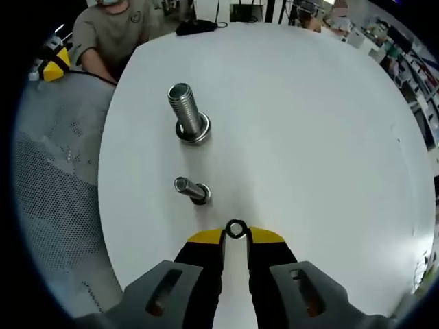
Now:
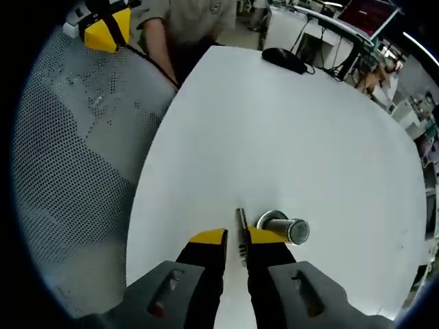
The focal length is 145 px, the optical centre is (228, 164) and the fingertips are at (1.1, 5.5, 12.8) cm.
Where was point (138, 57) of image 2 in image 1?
[81, 75]
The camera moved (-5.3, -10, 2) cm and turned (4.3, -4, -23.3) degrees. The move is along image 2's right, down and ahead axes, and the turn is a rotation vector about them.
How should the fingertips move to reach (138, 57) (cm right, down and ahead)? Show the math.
Match in image 1: (81, 75)
Lens distortion: too large to triangulate
Depth ≈ 13.4 cm
Right of the camera ≈ -12.9 cm
Down from the camera ≈ -15.5 cm
Offset = (right, down, depth) - fingertips = (-12.9, -15.5, 13.4) - (1.1, 5.5, 12.8) = (-14.0, -21.0, 0.6) cm
Is that point where the fingertips would close? no
